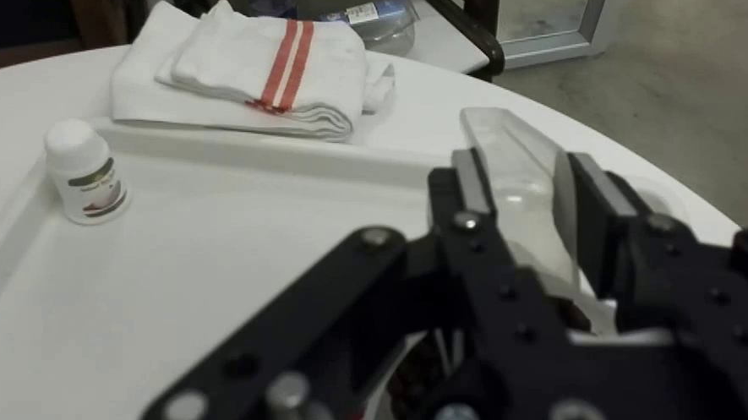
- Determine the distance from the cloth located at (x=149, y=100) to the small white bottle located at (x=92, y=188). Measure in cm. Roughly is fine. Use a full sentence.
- The Euclidean distance from the cloth located at (x=149, y=100) to the small white bottle located at (x=92, y=188) measures 8 cm.
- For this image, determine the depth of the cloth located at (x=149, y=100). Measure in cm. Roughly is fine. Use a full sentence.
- The camera sees the cloth located at (x=149, y=100) at a depth of 48 cm.
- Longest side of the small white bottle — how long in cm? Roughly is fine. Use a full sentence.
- The longest measurement of the small white bottle is around 8 cm.
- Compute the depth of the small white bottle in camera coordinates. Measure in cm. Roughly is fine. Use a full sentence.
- In camera coordinates, the small white bottle has a depth of 42 cm.
